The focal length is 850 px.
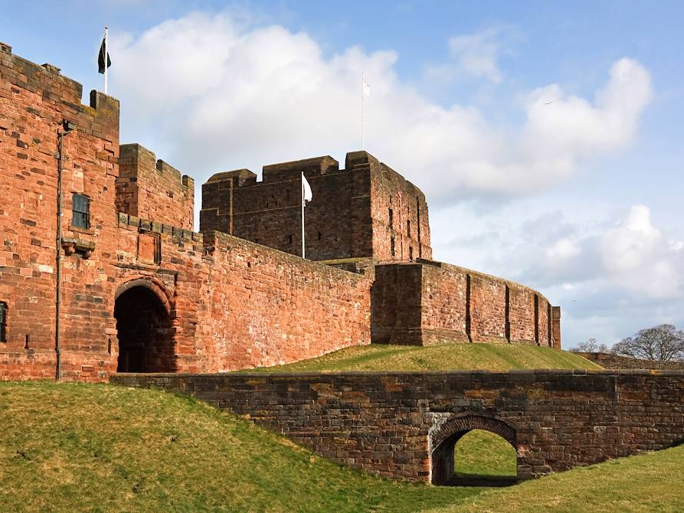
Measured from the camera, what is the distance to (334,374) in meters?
20.9

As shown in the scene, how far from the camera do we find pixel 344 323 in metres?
35.8

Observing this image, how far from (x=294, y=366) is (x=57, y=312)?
1097 centimetres

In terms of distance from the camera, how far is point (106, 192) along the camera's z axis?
23.3 m

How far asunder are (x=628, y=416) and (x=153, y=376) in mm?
11737

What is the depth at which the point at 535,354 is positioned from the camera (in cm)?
4281

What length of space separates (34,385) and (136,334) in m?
6.38

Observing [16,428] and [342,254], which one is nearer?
[16,428]

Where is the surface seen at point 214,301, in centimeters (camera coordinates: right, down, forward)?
(-409, 143, 2698)

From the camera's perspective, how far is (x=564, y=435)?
64.8 feet

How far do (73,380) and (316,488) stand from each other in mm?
7171

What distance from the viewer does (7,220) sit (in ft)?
66.7

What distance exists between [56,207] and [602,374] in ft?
46.4

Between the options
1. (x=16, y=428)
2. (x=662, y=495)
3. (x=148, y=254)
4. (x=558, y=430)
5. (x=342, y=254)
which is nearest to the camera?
(x=662, y=495)

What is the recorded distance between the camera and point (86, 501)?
14.9m

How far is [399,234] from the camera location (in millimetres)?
46667

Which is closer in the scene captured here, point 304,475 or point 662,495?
point 662,495

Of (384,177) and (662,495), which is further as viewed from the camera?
(384,177)

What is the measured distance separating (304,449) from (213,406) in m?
2.62

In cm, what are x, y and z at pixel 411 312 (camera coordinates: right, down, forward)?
(311, 248, 3779)

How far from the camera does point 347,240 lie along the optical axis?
43.2 m

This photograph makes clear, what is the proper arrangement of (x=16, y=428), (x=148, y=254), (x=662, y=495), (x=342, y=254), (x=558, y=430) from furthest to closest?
(x=342, y=254) → (x=148, y=254) → (x=558, y=430) → (x=16, y=428) → (x=662, y=495)

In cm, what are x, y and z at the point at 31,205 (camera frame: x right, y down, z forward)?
(-776, -127, 2100)
